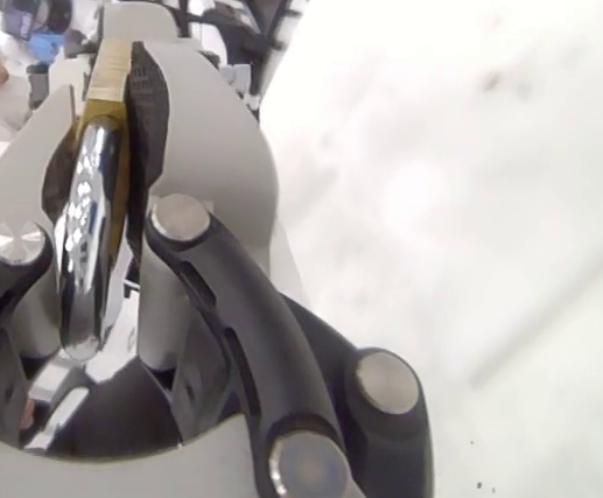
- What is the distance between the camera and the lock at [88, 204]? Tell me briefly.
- It's roughly 9.2 cm from the lens.
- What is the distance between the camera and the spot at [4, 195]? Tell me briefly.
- It's roughly 9.1 cm from the lens.
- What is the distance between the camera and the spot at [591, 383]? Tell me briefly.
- It's roughly 26.6 cm from the lens.
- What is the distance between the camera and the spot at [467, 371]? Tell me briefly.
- It's roughly 32.4 cm from the lens.
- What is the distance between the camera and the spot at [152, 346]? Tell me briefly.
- It's roughly 9.6 cm from the lens.
